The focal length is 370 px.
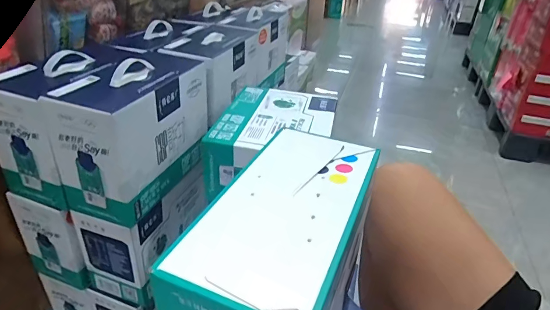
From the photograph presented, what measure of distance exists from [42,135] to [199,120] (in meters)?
0.283

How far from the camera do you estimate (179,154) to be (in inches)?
28.03

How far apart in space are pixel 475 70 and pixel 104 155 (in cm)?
215.4

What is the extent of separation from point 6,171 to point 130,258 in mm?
265

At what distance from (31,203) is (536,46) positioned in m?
1.585

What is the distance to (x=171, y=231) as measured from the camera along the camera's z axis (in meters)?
0.760

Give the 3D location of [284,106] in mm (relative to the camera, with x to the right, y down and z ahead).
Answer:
(20, -100, 760)

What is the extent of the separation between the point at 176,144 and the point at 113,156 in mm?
152

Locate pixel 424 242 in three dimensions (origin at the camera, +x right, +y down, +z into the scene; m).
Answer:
(0.201, 0.118, 0.496)

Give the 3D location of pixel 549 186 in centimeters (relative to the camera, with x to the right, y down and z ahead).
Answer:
(106.9, 12.1, 143.9)

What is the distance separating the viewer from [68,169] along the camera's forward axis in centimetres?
59.1

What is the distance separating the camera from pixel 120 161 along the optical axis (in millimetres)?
556

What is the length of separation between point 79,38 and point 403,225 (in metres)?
0.731

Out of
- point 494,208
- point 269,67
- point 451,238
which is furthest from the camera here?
point 494,208

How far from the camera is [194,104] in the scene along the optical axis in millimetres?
724

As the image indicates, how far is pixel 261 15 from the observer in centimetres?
113.2

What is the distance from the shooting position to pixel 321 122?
73.5cm

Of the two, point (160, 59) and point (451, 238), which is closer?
point (451, 238)

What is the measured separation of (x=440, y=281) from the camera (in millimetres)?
470

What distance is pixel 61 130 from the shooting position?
0.553 m

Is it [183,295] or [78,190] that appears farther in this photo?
[78,190]

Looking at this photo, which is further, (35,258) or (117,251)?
(35,258)

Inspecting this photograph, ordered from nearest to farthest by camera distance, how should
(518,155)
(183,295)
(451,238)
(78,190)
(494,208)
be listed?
(183,295) → (451,238) → (78,190) → (494,208) → (518,155)
